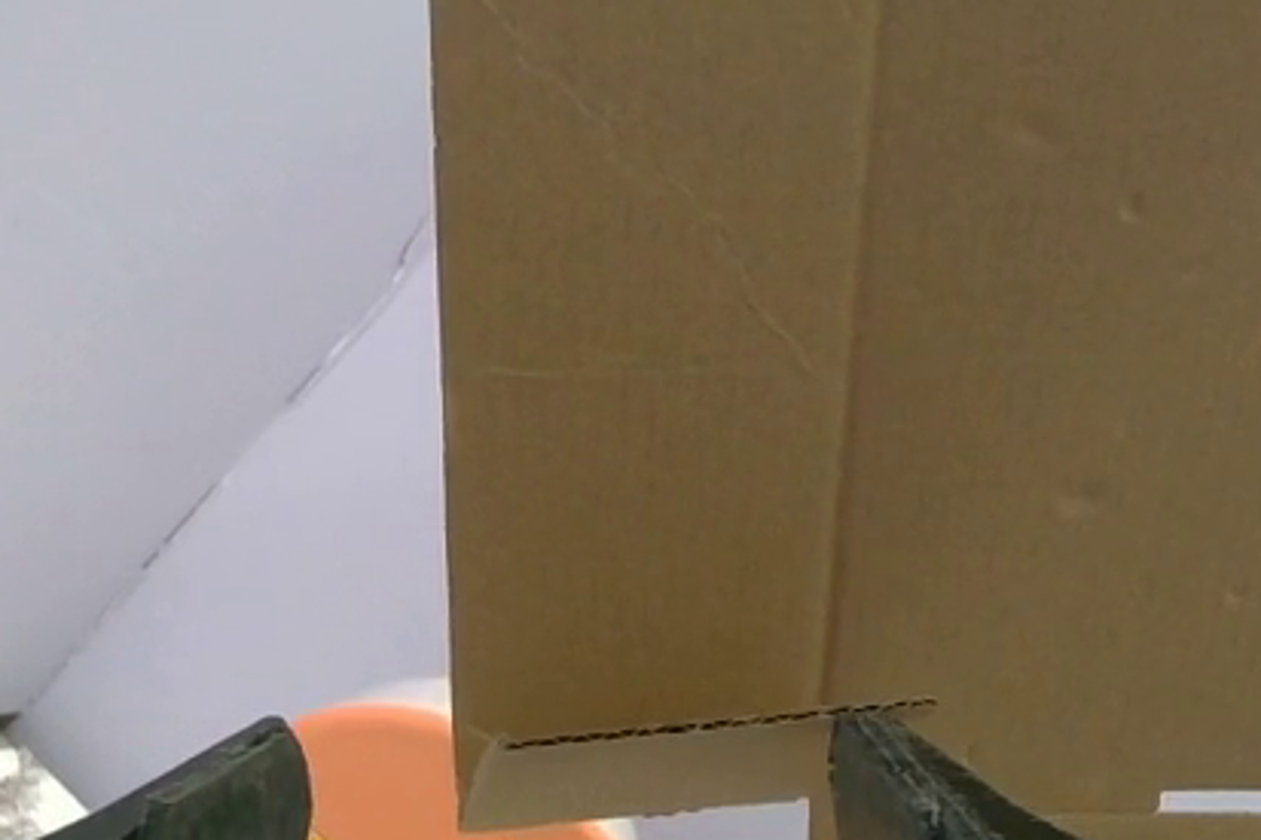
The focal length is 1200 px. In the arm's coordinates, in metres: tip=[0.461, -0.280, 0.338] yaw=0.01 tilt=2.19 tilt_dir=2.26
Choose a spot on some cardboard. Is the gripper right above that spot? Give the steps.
Cardboard: pixel (1018, 276)
Where the gripper would land: (567, 739)
Offset right in the image ≈ 0.004 m
Offset up in the image ≈ -0.002 m
Image right, in the arm's axes = (cos(yaw), sin(yaw)) = (cos(0.01), sin(0.01)) = (1.000, 0.010)
Image up, in the arm's axes = (-sin(yaw), cos(yaw)) = (-0.010, 1.000)
Move = offset right * image right + offset up * image up = 0.004 * (1.000, 0.010) + (-0.002) * (-0.010, 1.000) = (0.004, -0.002) m
Target = tip + move = (0.461, -0.280) + (0.004, -0.002) = (0.465, -0.282) m
Length of the move = sqrt(0.004^2 + (-0.002)^2) = 0.004 m
Lined up (within 0.02 m)? 0.004 < 0.02, so yes
